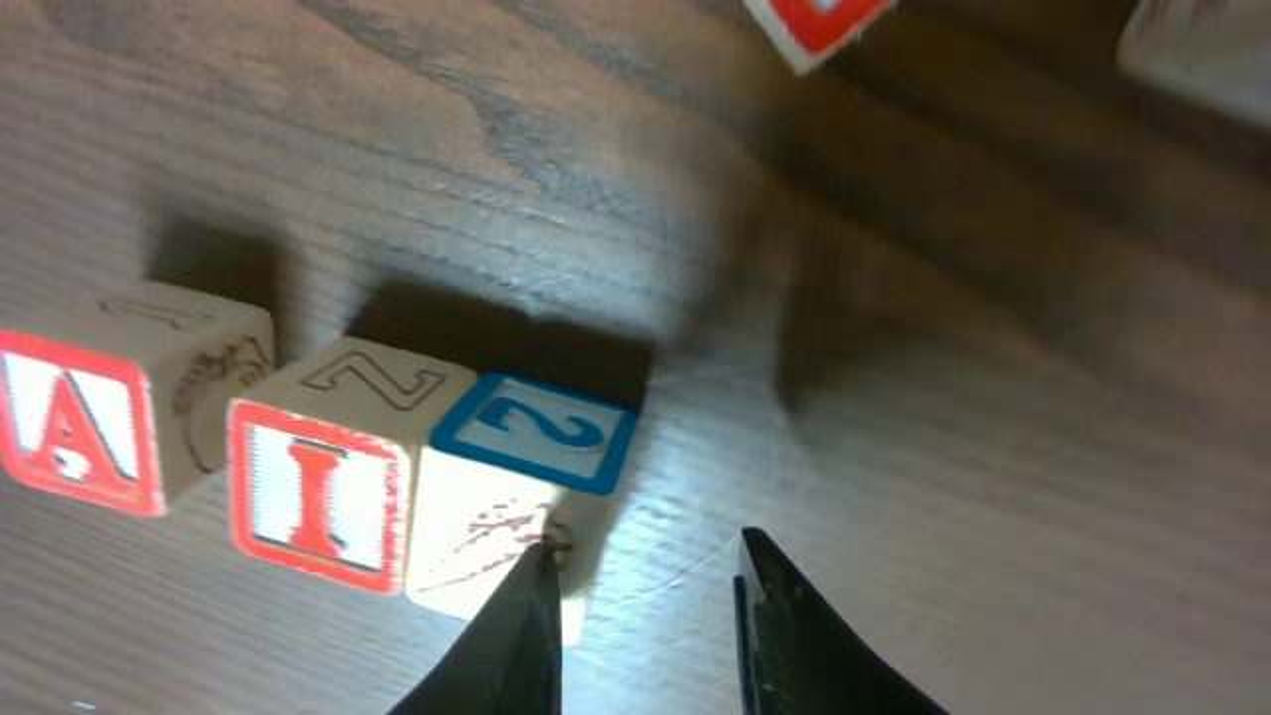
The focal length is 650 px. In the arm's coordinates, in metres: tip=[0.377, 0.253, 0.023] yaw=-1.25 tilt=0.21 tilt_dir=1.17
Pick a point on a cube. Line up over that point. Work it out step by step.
Cube: pixel (523, 457)
Going straight down, the gripper lands at: (654, 488)
Offset right in the image ≈ -0.017 m
Offset up in the image ≈ 0.017 m
Image right, in the arm's axes = (cos(yaw), sin(yaw)) = (cos(-1.25), sin(-1.25)) = (0.315, -0.949)
Image up, in the arm's axes = (-sin(yaw), cos(yaw)) = (0.949, 0.315)
Move = offset right × image right + offset up × image up = -0.017 × (0.315, -0.949) + 0.017 × (0.949, 0.315) = (0.011, 0.021) m
New position = tip + move = (0.377, 0.253) + (0.011, 0.021) = (0.388, 0.274) m
Distance to move = √(0.011² + 0.021²) = 0.024 m
Already lined up (within 0.02 m)? 0.024 ≥ 0.02, so no
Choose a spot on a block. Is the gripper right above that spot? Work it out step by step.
Block: pixel (130, 364)
Going straight down, the gripper lands at: (654, 488)
Offset right in the image ≈ -0.078 m
Offset up in the image ≈ 0.030 m
Image right, in the arm's axes = (cos(yaw), sin(yaw)) = (cos(-1.25), sin(-1.25)) = (0.315, -0.949)
Image up, in the arm's axes = (-sin(yaw), cos(yaw)) = (0.949, 0.315)
Move = offset right × image right + offset up × image up = -0.078 × (0.315, -0.949) + 0.030 × (0.949, 0.315) = (0.004, 0.083) m
New position = tip + move = (0.377, 0.253) + (0.004, 0.083) = (0.381, 0.336) m
Distance to move = √(0.004² + 0.083²) = 0.083 m
Lined up (within 0.02 m)? 0.083 ≥ 0.02, so no
